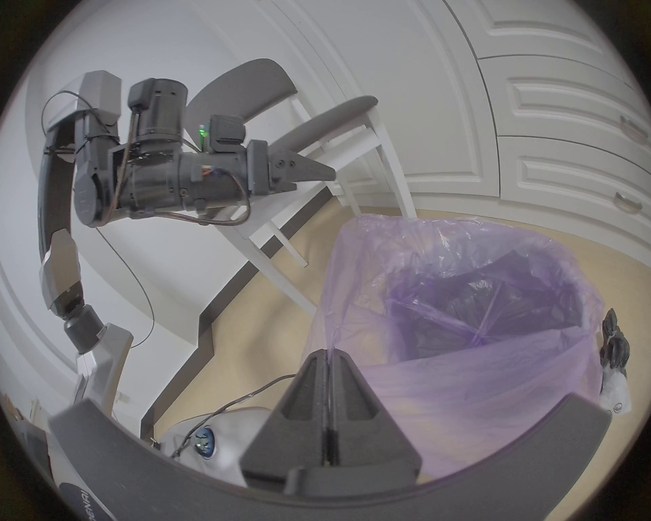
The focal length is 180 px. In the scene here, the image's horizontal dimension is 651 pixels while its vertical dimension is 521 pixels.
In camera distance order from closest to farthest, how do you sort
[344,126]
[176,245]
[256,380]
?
[344,126], [256,380], [176,245]

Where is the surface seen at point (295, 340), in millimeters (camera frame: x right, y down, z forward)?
(-95, 260, 540)

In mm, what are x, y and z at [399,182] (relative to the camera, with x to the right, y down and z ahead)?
(161, -169, 346)

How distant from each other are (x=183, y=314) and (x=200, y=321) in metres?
0.122

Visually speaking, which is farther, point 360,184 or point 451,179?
point 360,184

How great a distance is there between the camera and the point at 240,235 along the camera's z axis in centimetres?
29.5

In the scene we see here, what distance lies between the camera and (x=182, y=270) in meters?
0.805

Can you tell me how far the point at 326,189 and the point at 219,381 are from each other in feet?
4.051

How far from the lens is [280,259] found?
3.249 ft

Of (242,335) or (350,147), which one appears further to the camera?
(242,335)

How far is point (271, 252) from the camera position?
1.062 metres

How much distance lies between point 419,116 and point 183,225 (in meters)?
1.098

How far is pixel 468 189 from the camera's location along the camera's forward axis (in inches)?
16.41

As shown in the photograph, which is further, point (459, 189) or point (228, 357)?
point (228, 357)

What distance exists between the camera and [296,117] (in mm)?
625

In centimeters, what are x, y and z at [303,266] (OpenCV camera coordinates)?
(-10.0, 2.7, 80.5)

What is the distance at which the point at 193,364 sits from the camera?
0.654 metres

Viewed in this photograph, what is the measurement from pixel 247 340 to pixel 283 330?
0.217 metres

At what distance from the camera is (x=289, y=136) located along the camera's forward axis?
0.776 ft

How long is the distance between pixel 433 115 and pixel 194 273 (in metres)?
1.227

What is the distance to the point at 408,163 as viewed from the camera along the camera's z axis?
0.511m

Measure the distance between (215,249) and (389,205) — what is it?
0.934m

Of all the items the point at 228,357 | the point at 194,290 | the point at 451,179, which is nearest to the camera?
the point at 451,179
